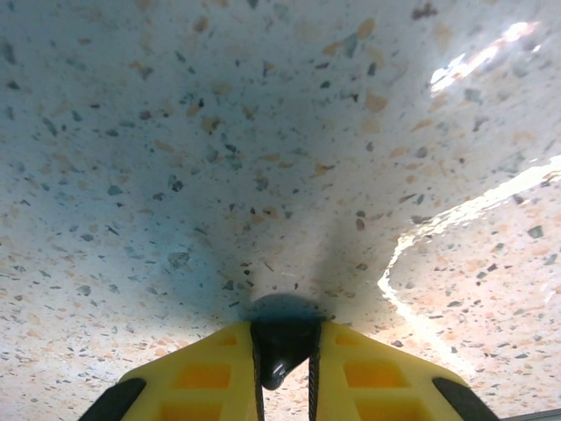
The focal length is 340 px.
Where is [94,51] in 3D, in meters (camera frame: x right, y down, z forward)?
(-0.027, -0.023, 0.049)

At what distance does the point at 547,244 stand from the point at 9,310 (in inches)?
5.26

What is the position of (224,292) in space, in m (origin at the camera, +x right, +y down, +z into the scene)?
(-0.014, 0.019, 0.084)

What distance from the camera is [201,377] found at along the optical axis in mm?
70

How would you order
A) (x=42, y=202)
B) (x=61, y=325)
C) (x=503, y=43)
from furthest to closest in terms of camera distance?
1. (x=61, y=325)
2. (x=42, y=202)
3. (x=503, y=43)

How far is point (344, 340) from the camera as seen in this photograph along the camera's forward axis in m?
0.08

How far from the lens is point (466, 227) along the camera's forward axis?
0.07 meters

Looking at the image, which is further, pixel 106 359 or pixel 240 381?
pixel 106 359

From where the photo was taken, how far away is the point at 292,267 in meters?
0.08

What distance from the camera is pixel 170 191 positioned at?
0.211ft

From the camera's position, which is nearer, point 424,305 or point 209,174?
point 209,174

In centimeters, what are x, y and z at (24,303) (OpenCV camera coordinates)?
(-6.9, 2.4, 9.2)

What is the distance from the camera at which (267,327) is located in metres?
0.09

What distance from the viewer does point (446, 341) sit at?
93mm

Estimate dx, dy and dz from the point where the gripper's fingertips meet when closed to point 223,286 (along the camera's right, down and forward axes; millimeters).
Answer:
(-15, -17, -11)

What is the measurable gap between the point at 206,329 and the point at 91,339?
0.04 metres

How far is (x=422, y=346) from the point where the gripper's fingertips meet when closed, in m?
0.04

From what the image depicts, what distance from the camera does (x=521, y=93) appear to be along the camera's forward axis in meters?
0.05

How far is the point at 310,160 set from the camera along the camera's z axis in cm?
5.8

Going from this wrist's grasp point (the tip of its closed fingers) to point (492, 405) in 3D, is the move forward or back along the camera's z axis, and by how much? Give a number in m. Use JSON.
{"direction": "forward", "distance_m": 0.025}

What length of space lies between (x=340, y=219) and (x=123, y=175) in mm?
41

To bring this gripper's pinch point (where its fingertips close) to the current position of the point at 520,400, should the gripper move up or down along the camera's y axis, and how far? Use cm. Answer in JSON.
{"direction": "down", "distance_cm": 2.8}

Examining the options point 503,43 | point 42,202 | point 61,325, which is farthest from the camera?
point 61,325

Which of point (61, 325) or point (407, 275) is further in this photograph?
point (61, 325)

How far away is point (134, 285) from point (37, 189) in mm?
31

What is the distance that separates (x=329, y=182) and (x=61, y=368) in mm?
117
